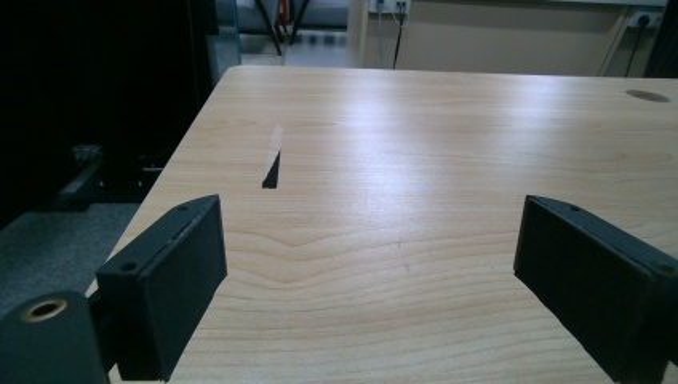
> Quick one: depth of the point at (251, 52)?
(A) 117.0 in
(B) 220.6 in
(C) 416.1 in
A
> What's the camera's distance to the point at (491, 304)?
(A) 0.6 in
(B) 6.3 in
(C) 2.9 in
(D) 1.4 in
B
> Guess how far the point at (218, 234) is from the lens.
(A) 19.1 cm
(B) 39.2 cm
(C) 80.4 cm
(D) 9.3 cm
D
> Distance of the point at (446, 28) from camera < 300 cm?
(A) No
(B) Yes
B
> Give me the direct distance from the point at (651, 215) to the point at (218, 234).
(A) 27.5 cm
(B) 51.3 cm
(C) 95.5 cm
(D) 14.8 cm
A
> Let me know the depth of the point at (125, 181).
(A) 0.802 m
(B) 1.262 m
B
